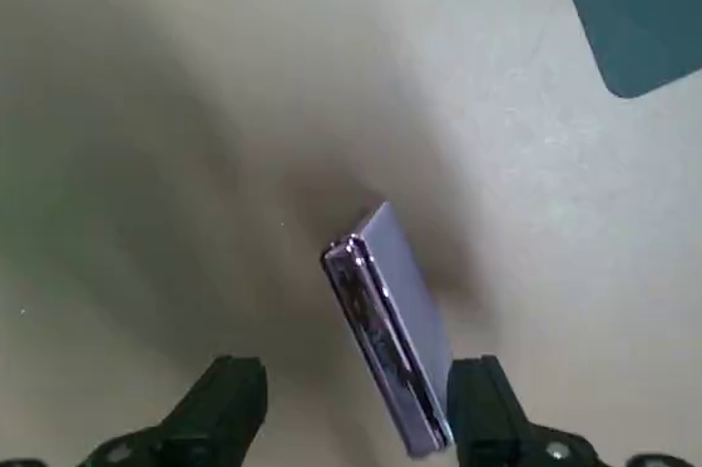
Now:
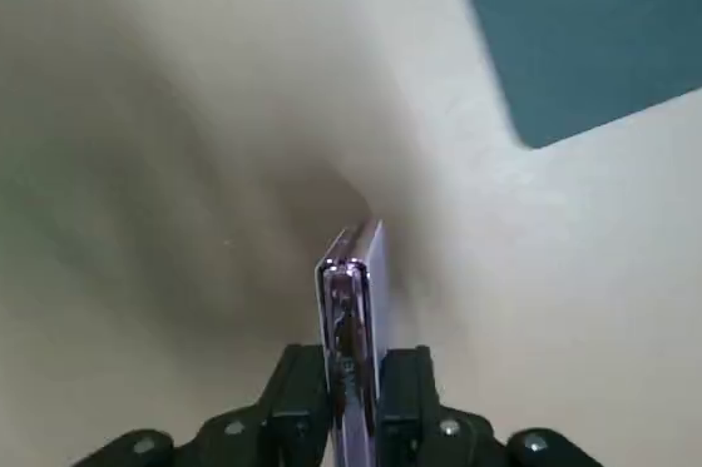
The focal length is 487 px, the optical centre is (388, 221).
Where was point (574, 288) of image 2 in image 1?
[666, 254]
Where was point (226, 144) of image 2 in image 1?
[278, 119]
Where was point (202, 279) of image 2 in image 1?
[259, 266]
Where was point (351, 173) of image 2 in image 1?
[413, 141]
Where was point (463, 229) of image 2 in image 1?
[538, 195]
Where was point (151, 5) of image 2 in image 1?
out of view
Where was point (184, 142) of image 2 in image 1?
[234, 119]
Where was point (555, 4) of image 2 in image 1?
out of view
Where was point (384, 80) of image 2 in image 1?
[444, 38]
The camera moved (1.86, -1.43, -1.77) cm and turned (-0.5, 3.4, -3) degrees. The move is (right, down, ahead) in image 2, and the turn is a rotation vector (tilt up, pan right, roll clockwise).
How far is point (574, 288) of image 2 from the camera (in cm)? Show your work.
Match in image 1: (666, 254)
Lens distortion: small
Without the rotation = (666, 254) rotated by (0.5, -3.4, 3) degrees = (627, 262)
Disparity in x = 627 − 574 = 53 px
Pixels from centre = 627 − 388 = 239 px
Depth = (focal length × move right − pixels from centre × move ahead) / disparity = (487 × 1.86 − 239 × (-1.77)) / 53 = (905.82 − (-423.03)) / 53 = 1328.85 / 53 = 25.1 cm
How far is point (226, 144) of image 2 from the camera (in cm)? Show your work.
Match in image 1: (278, 119)
Lens distortion: small
Without the rotation = (278, 119) rotated by (0.5, -3.4, 3) degrees = (253, 107)
Disparity in y = 107 − 144 = -37 px
Pixels from centre = 107 − 221 = -114 px
Depth = (focal length × move down − pixels from centre × move ahead) / disparity = (487 × (-1.43) − (-114) × (-1.77)) / (-37) = (-696.41 − 201.78) / (-37) = -898.19 / (-37) = 24.3 cm
